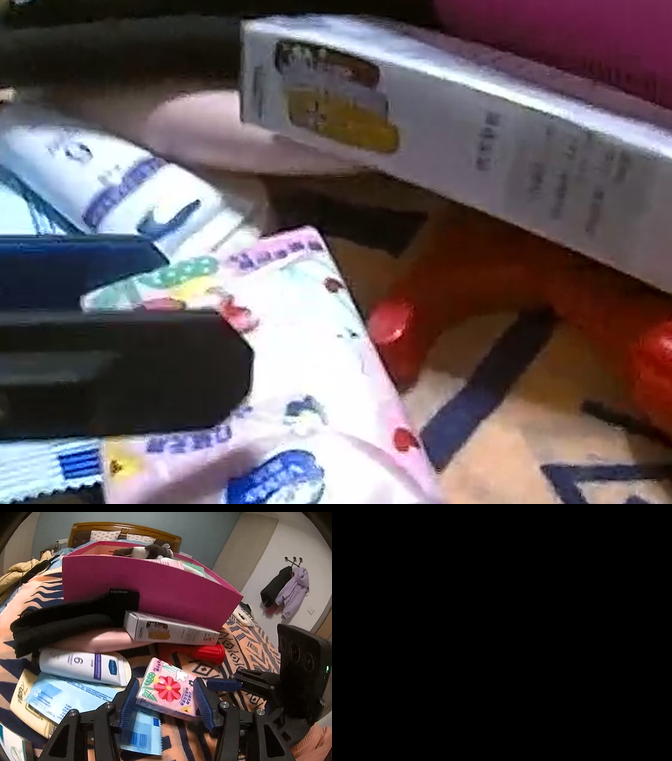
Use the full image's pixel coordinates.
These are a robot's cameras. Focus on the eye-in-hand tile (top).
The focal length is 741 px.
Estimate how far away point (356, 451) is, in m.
0.115
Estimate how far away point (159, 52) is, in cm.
19.2
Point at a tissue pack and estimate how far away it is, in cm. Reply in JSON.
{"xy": [278, 468], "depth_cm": 11.5}
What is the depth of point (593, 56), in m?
0.147
